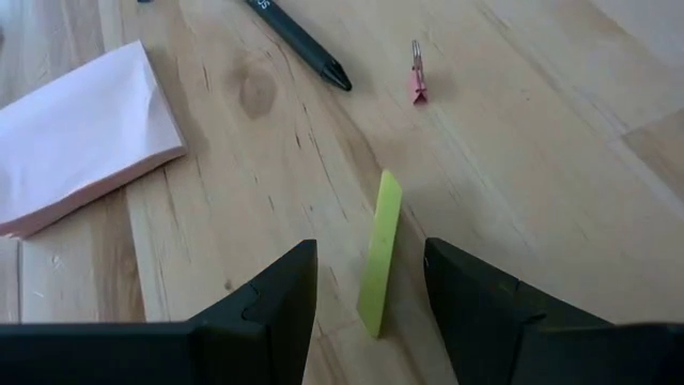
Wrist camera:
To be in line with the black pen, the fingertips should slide two centimetres to the left.
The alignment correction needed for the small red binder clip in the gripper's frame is two centimetres to the right and five centimetres up.
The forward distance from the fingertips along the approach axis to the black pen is seven centimetres.
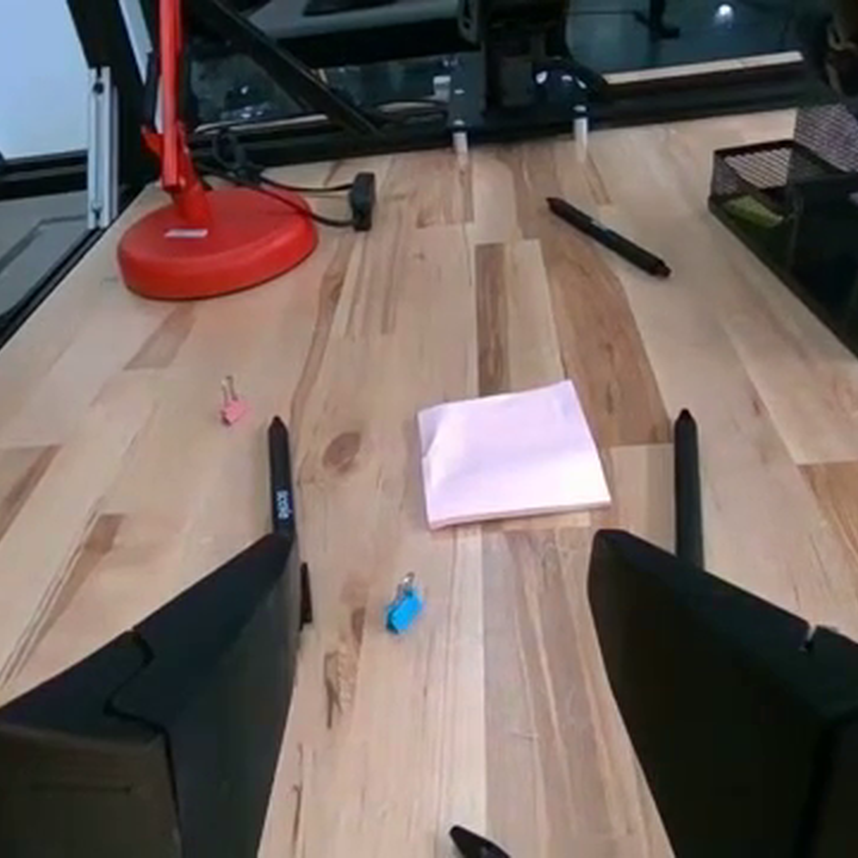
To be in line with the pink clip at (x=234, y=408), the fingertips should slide ten centimetres to the left.
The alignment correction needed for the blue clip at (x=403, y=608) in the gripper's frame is one centimetre to the left and eleven centimetres down.
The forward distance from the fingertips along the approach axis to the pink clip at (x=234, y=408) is thirty centimetres.
